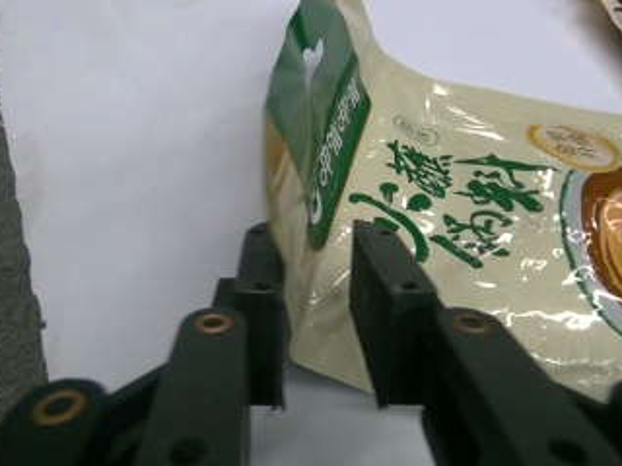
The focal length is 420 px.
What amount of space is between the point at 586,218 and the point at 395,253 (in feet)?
0.301

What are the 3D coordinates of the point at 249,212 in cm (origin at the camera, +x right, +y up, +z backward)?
(-2.0, 0.7, -13.6)

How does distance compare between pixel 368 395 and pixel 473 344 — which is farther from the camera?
pixel 368 395

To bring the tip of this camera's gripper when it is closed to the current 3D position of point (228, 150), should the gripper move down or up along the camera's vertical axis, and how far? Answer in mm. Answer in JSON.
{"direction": "up", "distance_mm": 37}

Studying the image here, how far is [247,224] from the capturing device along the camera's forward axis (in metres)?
0.134

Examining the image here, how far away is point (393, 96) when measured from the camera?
169 millimetres

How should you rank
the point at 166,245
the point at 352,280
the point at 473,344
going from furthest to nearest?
the point at 166,245 → the point at 352,280 → the point at 473,344

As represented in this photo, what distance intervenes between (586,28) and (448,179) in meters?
0.127

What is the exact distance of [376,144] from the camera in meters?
0.152

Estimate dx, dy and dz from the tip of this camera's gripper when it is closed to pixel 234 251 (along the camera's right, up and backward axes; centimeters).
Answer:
(-2.3, 0.2, -1.5)

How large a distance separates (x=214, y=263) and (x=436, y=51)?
0.444ft

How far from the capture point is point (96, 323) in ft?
0.370

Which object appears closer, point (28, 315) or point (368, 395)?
point (368, 395)

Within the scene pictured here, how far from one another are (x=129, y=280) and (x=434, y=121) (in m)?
0.124

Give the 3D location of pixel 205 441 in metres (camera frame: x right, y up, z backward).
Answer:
(-0.012, -0.024, -0.047)

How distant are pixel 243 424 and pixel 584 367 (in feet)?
0.325

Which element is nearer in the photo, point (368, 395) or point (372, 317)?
point (372, 317)

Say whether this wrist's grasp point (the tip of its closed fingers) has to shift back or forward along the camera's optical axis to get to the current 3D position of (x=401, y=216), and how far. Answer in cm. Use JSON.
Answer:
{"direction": "forward", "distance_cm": 2.6}

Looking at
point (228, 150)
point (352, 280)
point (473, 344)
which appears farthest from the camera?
point (228, 150)

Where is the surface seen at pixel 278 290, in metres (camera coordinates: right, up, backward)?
(-0.006, -0.010, -0.077)

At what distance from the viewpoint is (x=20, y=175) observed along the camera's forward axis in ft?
0.428

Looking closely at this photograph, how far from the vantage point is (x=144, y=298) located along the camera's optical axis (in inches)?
4.65

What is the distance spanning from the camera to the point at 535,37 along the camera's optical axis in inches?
7.88

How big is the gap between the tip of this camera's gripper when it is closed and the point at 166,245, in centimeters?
4.6

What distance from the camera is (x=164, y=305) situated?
4.64 inches

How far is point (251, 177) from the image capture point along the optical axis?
14.3cm

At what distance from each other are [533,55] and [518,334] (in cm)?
13.2
